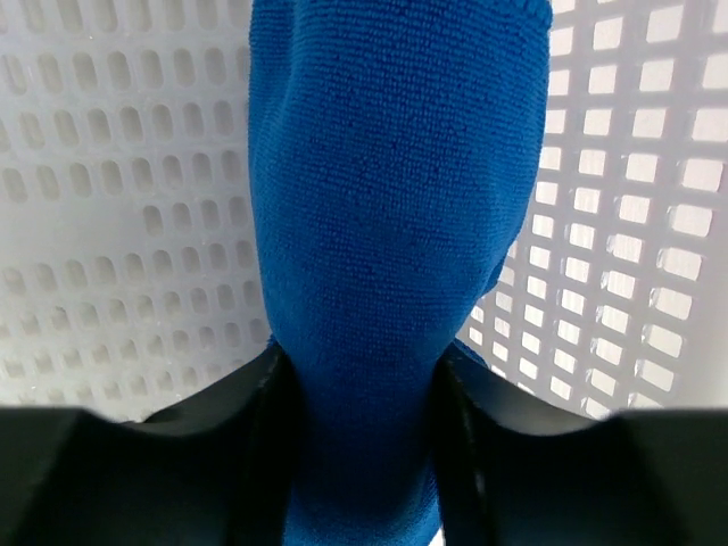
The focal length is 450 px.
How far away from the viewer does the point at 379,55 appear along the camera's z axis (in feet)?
0.258

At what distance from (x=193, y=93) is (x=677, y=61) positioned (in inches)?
6.94

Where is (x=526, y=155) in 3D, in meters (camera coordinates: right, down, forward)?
(0.036, -0.026, 0.101)

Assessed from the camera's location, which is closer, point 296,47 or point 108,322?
point 296,47

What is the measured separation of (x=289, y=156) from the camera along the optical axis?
3.57 inches

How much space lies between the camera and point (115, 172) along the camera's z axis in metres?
0.141

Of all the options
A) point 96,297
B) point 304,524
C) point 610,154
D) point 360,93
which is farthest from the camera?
point 610,154

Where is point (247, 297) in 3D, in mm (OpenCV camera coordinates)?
(-45, 11, 166)

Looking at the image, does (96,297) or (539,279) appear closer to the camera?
(96,297)

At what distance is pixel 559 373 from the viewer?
21.7cm

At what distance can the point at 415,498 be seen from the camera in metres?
0.121

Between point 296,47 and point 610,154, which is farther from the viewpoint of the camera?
point 610,154

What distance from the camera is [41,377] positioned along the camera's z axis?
160mm

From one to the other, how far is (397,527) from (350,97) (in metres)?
0.111

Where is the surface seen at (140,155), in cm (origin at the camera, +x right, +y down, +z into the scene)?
(-7.2, -3.6, 14.1)

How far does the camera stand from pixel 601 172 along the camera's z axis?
0.598 ft

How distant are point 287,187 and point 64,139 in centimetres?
8.9

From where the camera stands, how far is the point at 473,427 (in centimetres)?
8.0

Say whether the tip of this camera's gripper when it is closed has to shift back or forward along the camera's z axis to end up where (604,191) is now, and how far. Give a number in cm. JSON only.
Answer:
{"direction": "forward", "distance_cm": 3.6}

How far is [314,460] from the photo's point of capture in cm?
11.3

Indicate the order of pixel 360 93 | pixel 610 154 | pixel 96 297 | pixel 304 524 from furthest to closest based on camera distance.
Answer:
pixel 610 154 > pixel 96 297 > pixel 304 524 > pixel 360 93

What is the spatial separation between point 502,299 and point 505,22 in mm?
129

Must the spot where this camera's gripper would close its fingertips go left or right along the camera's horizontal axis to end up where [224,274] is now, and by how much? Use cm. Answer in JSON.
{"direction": "left", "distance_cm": 5.0}

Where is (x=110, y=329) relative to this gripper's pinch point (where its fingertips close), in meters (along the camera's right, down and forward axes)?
(-0.091, 0.004, 0.010)

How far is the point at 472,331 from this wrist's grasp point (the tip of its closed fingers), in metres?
0.068

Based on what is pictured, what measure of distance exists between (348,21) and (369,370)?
0.071 meters
